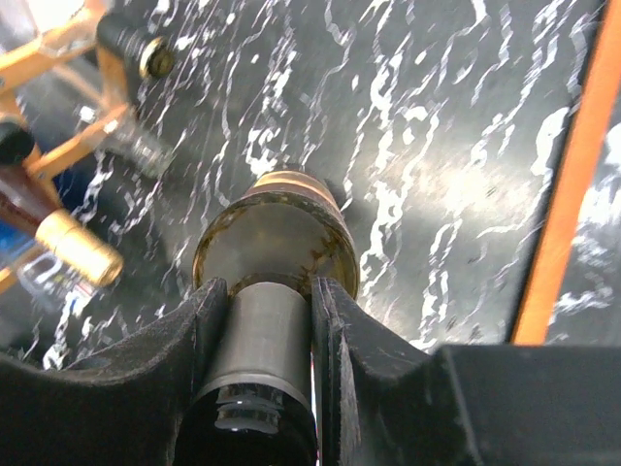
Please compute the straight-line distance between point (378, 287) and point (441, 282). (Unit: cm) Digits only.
5.5
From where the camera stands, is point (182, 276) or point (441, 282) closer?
point (441, 282)
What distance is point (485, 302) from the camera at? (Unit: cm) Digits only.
37.0
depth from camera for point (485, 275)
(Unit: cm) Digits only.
36.8
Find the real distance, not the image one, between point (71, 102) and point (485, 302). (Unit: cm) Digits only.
40.2
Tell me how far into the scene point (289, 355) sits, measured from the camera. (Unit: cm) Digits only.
11.2
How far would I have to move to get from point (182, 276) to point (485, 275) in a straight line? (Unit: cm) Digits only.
29.8
